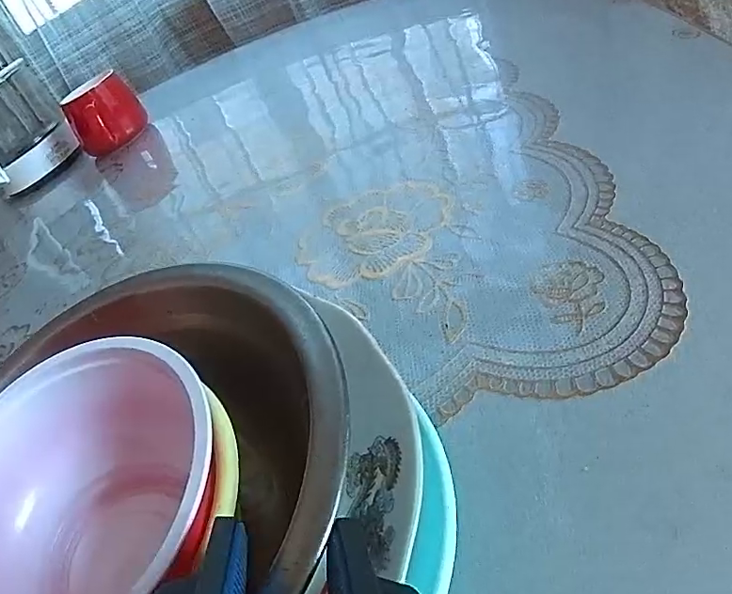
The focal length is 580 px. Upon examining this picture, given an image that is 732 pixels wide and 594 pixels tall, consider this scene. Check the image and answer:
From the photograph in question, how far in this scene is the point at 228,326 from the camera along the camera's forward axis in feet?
0.599

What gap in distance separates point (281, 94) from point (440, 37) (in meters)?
0.173

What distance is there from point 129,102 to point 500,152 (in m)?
0.483

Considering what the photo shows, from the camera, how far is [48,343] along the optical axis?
201 millimetres

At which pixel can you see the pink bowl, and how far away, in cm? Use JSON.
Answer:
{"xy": [71, 485], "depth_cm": 18.7}

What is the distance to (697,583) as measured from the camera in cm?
13.9

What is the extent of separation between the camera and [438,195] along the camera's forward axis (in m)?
0.330

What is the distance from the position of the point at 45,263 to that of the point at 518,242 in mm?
415

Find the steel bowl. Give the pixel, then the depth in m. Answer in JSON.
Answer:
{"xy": [278, 344], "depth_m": 0.164}

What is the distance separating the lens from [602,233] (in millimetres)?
264

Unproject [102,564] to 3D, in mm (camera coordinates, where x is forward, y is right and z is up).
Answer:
(172, -92, -93)

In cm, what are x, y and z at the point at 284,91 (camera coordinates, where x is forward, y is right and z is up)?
(56.9, -7.8, 21.4)

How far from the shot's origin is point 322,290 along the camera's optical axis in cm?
29.8

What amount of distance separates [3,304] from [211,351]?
378 mm

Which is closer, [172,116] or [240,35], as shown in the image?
[172,116]

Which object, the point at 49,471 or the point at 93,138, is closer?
the point at 49,471

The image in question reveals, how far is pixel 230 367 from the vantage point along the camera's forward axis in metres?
0.180

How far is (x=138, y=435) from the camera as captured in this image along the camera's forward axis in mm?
185

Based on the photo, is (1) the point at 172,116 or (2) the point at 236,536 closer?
(2) the point at 236,536
